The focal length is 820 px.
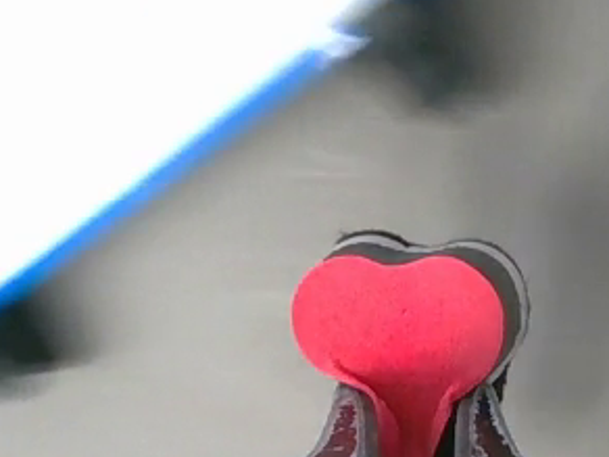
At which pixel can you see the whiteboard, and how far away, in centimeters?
[96, 15], 19.3 centimeters

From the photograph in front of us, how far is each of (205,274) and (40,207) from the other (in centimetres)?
4.5

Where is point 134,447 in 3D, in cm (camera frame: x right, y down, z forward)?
(-5.1, 6.7, 25.6)

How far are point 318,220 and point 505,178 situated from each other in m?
0.051

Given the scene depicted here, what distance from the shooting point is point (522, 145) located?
0.608ft

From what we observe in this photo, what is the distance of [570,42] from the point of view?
0.177 meters

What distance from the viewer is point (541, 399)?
0.191 metres

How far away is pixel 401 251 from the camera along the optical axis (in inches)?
5.44

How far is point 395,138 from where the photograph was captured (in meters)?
0.201

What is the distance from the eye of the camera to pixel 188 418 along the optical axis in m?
0.244

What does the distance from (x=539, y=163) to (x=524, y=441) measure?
6.9 centimetres

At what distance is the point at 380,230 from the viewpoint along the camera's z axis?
20.6cm

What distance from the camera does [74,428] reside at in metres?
0.267

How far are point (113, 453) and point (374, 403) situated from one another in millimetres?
153

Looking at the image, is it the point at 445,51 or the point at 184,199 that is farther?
the point at 184,199

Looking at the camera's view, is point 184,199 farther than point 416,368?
Yes

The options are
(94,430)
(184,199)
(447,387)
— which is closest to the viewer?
(447,387)

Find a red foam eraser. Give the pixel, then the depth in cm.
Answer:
(403,330), 13.1 cm

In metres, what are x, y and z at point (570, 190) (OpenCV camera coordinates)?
(0.061, -0.009, 0.181)
